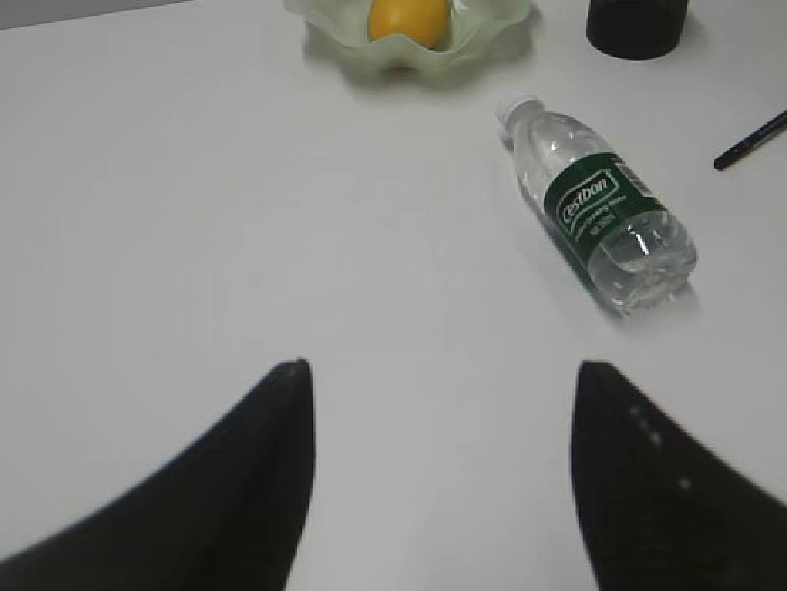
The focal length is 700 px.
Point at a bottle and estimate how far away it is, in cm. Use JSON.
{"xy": [635, 252], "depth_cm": 39.2}
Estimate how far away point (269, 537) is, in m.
0.094
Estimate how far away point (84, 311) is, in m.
0.438
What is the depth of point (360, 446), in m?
0.370
